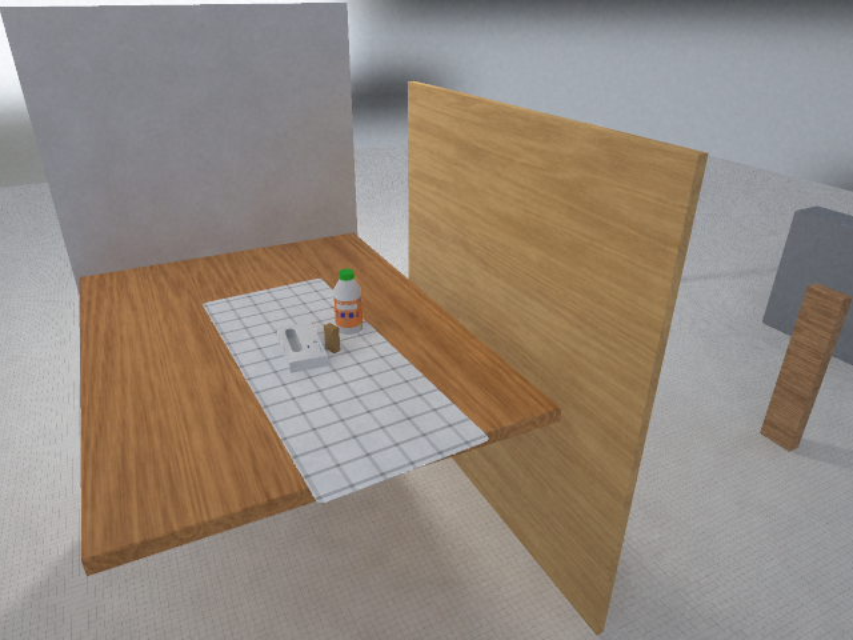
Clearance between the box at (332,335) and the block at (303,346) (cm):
0.9 cm
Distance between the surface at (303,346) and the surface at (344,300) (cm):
12.2 cm
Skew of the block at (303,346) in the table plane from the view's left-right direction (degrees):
68 degrees
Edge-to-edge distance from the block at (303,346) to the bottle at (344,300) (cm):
4.7 cm
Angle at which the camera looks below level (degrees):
28 degrees
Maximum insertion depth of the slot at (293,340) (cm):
2.0 cm
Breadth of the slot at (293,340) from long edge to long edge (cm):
2.0 cm
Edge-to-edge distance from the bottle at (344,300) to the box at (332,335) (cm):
5.1 cm
